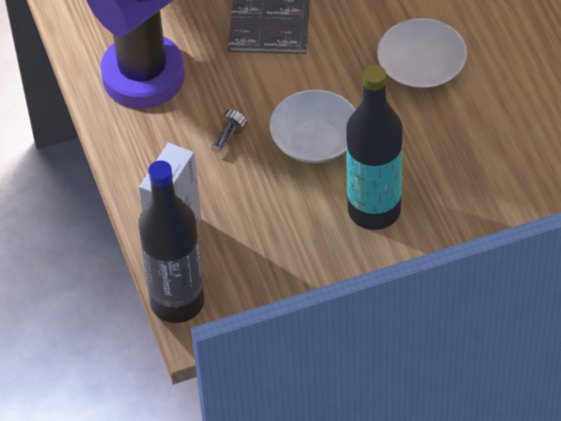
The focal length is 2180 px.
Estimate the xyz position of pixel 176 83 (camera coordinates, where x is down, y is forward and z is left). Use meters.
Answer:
(-0.186, 3.214, 0.153)

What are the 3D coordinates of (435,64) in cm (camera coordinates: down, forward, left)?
(-21.8, 324.6, -23.1)

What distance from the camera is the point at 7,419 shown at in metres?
3.657

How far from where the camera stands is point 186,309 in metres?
2.977

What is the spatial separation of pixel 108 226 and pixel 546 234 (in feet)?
4.807

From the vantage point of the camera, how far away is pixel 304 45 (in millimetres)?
3267

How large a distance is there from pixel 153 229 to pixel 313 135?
0.420 meters

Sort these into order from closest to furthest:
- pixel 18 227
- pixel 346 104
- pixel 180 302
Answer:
pixel 180 302 → pixel 346 104 → pixel 18 227

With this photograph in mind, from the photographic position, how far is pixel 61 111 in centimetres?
392.9

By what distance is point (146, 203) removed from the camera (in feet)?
9.731

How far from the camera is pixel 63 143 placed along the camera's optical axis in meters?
3.994

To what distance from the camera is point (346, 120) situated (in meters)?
3.173

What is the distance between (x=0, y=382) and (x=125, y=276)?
295mm

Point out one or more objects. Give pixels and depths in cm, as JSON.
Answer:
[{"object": "bolt", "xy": [230, 127], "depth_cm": 316.3}, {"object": "bottle", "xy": [374, 156], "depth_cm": 294.0}]

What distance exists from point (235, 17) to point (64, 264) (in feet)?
2.391

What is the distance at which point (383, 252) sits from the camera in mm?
3055

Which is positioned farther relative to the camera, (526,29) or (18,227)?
(18,227)

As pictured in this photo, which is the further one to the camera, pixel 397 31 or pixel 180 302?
pixel 397 31
